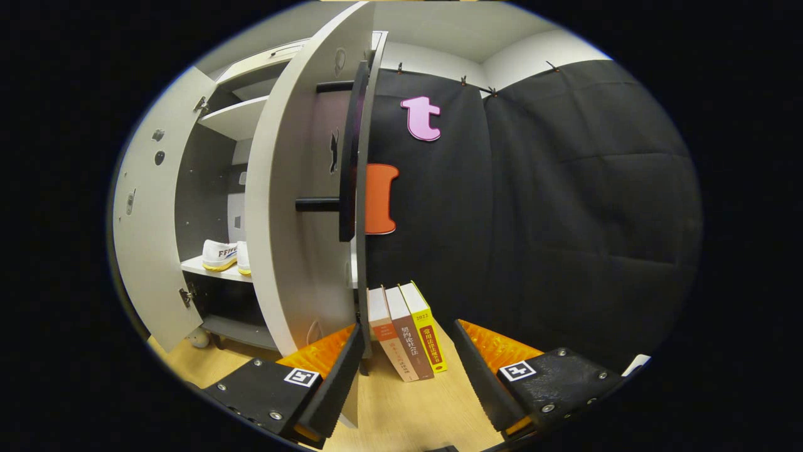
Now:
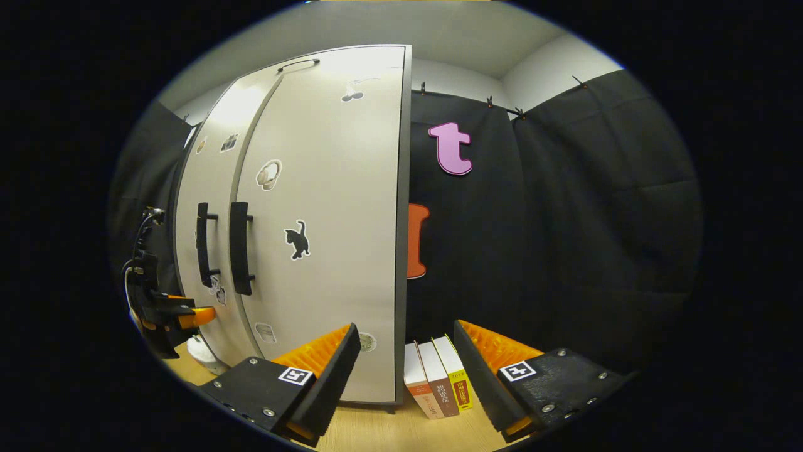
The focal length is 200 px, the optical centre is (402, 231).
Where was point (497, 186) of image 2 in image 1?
[464, 152]
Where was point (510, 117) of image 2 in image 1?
[483, 94]
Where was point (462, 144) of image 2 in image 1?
[431, 115]
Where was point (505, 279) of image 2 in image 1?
[473, 239]
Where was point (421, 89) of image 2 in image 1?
[398, 68]
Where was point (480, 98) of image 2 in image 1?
[455, 78]
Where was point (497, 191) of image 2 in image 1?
[463, 157]
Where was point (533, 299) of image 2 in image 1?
[502, 260]
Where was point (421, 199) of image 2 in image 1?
[392, 160]
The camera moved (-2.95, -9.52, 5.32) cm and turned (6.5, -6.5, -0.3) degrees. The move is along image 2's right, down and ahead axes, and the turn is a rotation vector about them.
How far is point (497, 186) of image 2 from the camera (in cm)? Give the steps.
Same point in image 1: (464, 152)
Lens distortion: too large to triangulate
Depth ≈ 77.1 cm
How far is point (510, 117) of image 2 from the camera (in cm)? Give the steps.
Same point in image 1: (483, 94)
Lens distortion: too large to triangulate
Depth ≈ 85.8 cm
